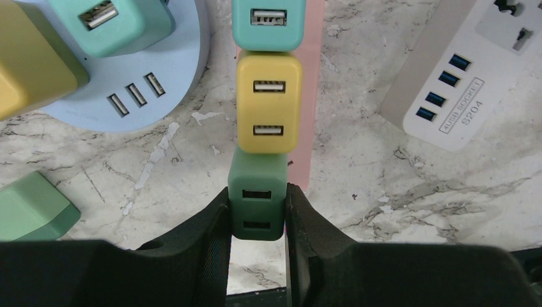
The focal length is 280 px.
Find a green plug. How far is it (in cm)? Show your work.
Location: (258, 171)
Edges: (228, 192), (285, 195)
Apparent size = √((285 - 228)² + (195 - 192)²) = 57 px
Actual size ≈ 2.5 cm
Depth = focal length · actual size / apparent size = 280 · 2.5 / 57 = 12.3 cm
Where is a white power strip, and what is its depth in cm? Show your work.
Location: (479, 43)
Edges: (421, 35), (509, 88)
Apparent size = √((509 - 421)² + (88 - 35)²) = 103 px
Actual size ≈ 5.7 cm
Depth = focal length · actual size / apparent size = 280 · 5.7 / 103 = 15.5 cm
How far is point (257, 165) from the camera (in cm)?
12.1
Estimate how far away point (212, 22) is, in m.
0.160
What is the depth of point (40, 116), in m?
0.178
